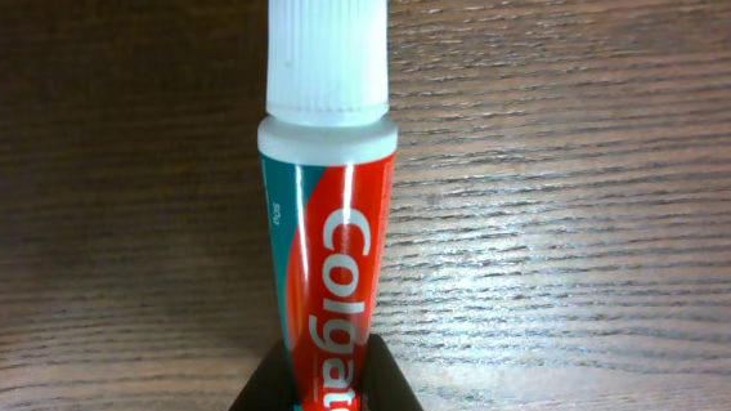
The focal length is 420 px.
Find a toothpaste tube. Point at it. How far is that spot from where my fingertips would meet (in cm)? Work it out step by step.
Where the fingertips would meet: pixel (314, 361), depth ≈ 9.5 cm
Toothpaste tube: pixel (326, 132), depth ≈ 6.2 cm
Forward = object depth - fingertip depth = 6.2 - 9.5 = -3.3 cm
Right of the fingertips ≈ 0.2 cm
Down from the fingertips ≈ -4.6 cm
Straight-line distance = sqrt(forward^2 + right^2 + down^2) = sqrt((-3.3)^2 + 0.2^2 + (-4.6)^2) = 5.7 cm
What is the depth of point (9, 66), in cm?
7.3
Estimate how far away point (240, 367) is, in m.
0.101
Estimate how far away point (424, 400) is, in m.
0.109
